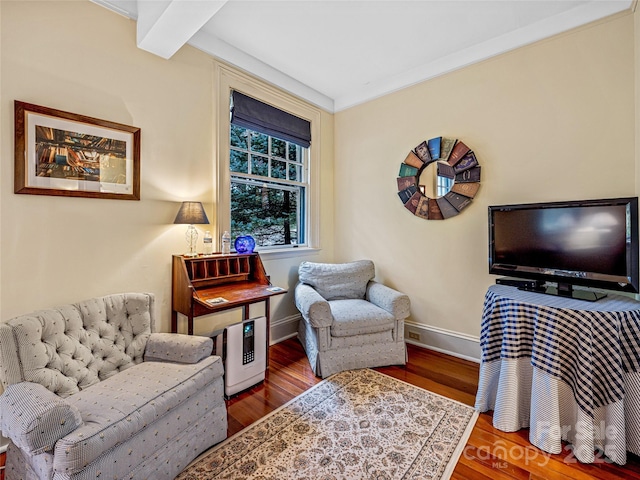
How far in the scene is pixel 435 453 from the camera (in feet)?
5.25

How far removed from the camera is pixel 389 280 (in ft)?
10.6

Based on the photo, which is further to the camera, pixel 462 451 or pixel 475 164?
pixel 475 164

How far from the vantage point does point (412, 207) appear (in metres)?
2.96

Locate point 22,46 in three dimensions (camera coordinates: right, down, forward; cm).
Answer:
(-169, -110, 163)

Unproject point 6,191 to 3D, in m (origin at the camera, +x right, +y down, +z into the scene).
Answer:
(-1.74, -0.27, 1.60)

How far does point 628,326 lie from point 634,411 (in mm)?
447

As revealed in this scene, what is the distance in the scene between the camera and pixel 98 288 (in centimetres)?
193

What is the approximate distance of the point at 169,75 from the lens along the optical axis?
2.24 m

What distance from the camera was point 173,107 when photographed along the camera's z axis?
2271mm

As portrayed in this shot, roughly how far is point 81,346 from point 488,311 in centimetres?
249

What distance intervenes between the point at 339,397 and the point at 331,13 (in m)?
2.84

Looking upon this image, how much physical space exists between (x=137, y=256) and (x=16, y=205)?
0.69 meters

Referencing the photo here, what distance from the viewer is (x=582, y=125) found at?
7.00 ft

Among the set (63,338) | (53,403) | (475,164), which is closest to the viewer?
(53,403)

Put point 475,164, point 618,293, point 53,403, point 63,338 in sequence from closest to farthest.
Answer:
1. point 53,403
2. point 63,338
3. point 618,293
4. point 475,164

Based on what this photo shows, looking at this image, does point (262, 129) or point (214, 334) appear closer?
point (214, 334)

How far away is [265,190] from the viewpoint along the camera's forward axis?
3.10 meters

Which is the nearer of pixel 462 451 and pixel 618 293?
pixel 462 451

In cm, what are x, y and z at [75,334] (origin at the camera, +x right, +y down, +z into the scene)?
(-135, 52, 158)

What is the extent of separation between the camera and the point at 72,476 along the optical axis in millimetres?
1063

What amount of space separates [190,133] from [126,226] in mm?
907

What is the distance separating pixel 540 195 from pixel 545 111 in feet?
2.17
